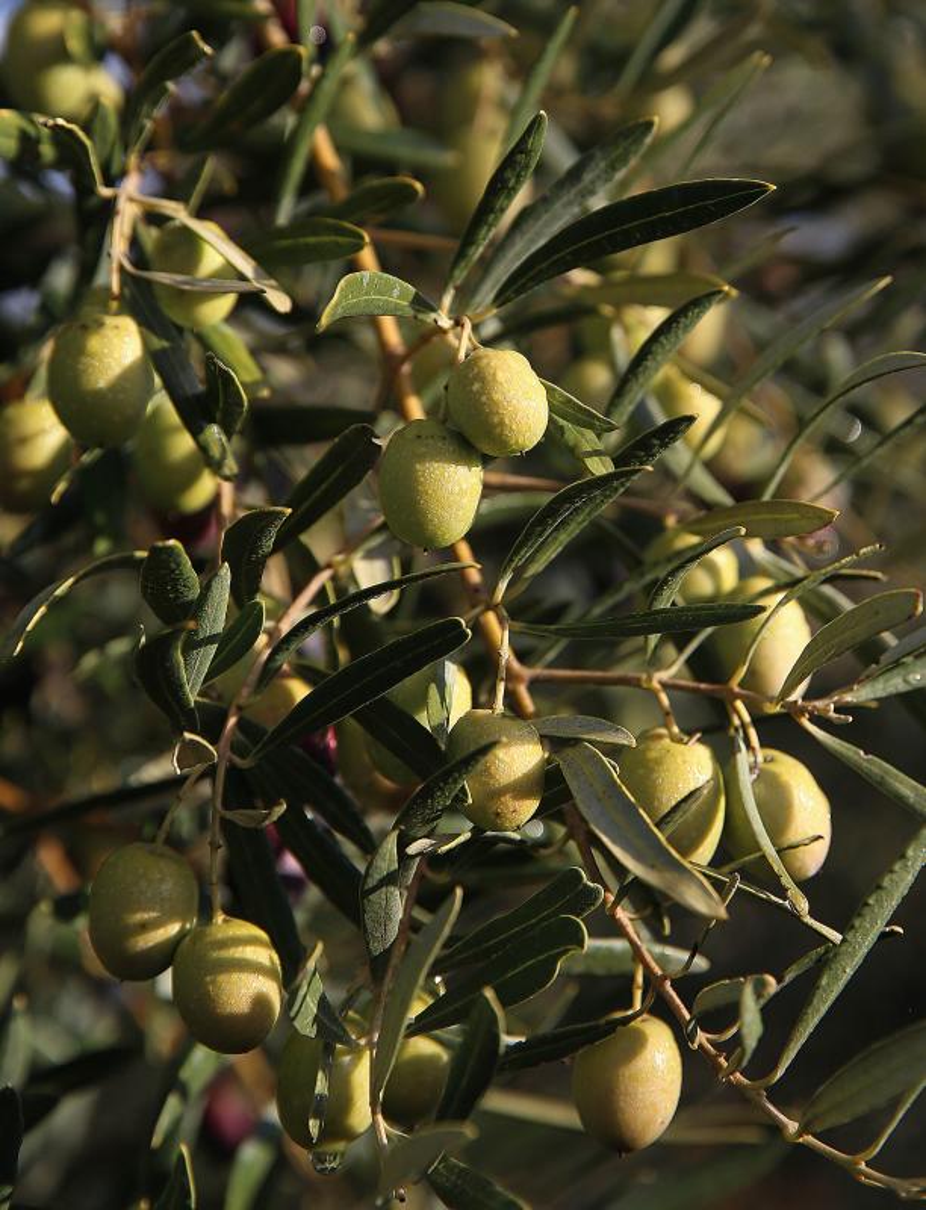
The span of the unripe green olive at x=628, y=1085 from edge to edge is 0.7 inches.
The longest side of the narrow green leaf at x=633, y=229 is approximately 1.9 inches.
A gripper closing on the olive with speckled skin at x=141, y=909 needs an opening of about 0.7 inches.
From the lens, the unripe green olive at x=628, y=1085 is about 12.6 inches away.
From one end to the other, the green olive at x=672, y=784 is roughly 0.9 inches.
